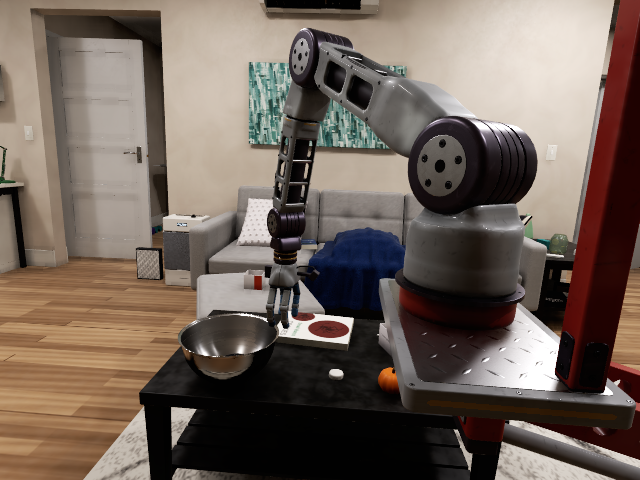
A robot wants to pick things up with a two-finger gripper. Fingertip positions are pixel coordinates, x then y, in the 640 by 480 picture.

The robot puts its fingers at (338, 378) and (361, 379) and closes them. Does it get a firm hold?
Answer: No

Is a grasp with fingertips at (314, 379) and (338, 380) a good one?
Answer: No

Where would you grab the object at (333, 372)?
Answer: [[325, 376], [347, 377]]

